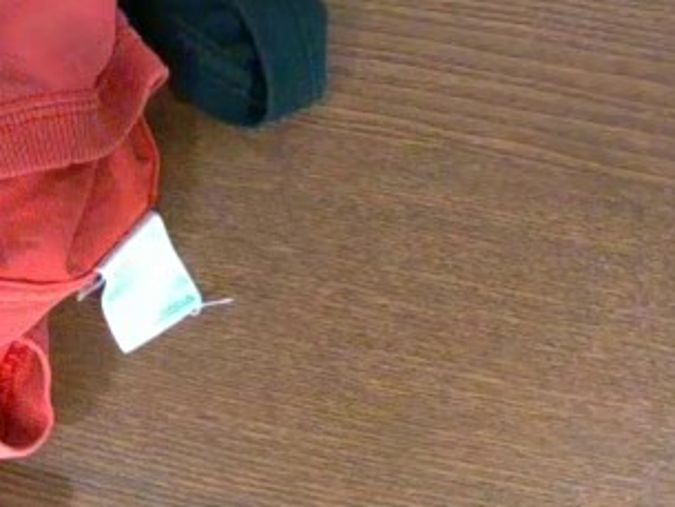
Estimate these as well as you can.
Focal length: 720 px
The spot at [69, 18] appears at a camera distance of 21.2cm.
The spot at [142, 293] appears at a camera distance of 24.0cm.
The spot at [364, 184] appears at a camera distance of 24.7cm.
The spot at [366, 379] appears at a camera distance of 23.4cm.
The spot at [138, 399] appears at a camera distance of 23.7cm.
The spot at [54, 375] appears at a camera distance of 24.0cm.
